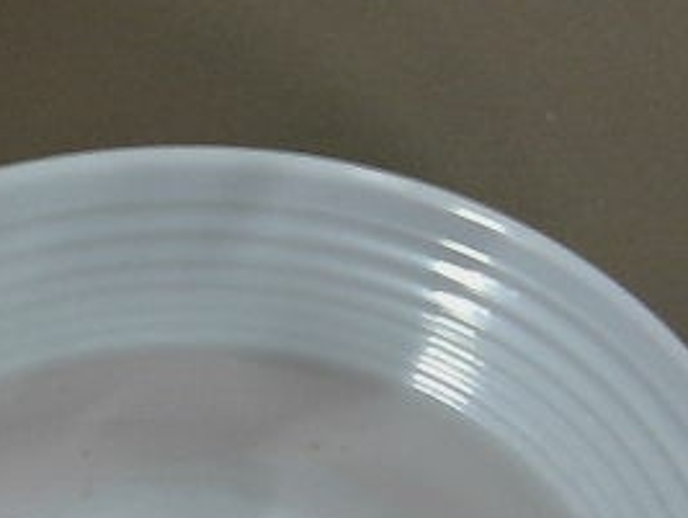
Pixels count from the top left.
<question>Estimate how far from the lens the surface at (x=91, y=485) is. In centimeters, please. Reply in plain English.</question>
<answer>From the lens, the surface at (x=91, y=485) is about 21.0 centimeters away.</answer>
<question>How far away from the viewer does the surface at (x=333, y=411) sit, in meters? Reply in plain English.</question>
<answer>The z-distance from the camera to the surface at (x=333, y=411) is 0.216 meters.</answer>
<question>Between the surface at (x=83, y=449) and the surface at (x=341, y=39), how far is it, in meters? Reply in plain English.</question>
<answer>From the surface at (x=341, y=39) to the surface at (x=83, y=449) it is 0.093 meters.</answer>
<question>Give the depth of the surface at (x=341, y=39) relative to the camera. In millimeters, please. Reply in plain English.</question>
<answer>Looking through the camera, the surface at (x=341, y=39) is about 236 millimeters away.</answer>
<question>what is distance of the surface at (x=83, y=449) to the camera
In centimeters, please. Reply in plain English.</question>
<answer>The surface at (x=83, y=449) lies at roughly 20.6 centimeters from the camera.</answer>
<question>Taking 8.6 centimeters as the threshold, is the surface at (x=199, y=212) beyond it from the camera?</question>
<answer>yes</answer>
